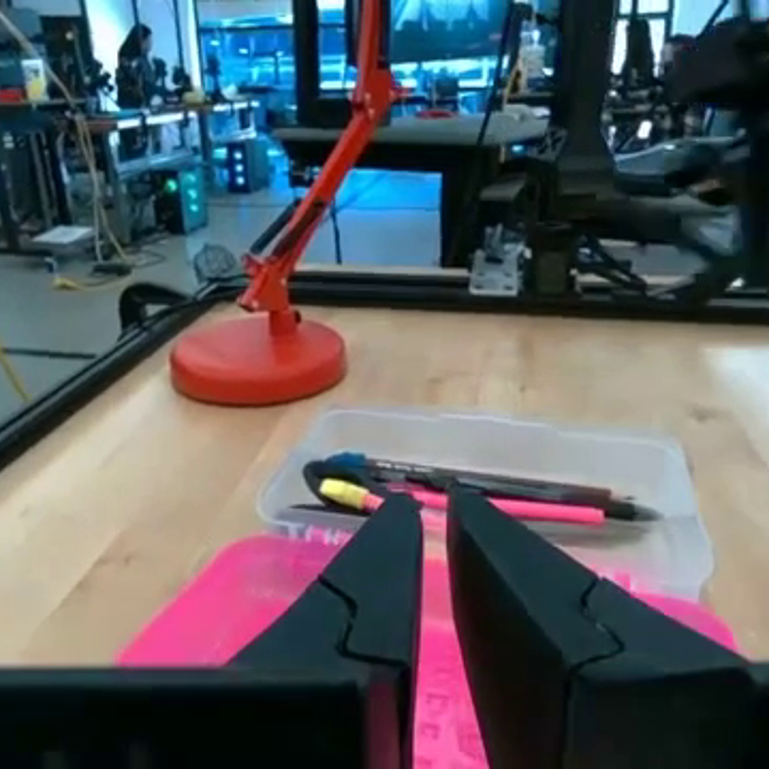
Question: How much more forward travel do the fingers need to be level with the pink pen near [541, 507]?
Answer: To be level with the pink pen near [541, 507], the gripper must still advance 24.9 cm.

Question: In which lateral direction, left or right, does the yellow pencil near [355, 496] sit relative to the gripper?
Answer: To grasp the yellow pencil near [355, 496], the jaws have to slide left.

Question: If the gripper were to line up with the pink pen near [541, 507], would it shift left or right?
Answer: Compared with the jaws, the pink pen near [541, 507] is off to the right.

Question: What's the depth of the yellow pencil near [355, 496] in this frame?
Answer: The range from the camera to the yellow pencil near [355, 496] is 37.7 cm.

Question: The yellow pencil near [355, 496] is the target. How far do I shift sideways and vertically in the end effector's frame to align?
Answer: The alignment correction needed for the yellow pencil near [355, 496] in the gripper's own frame is 1.5 cm to the left and 12.7 cm down.

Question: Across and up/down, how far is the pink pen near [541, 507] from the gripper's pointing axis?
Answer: In the gripper's own frame, pointing the fingers straight at the pink pen near [541, 507] calls for a shift of 9.0 cm to the right and 13.9 cm down.

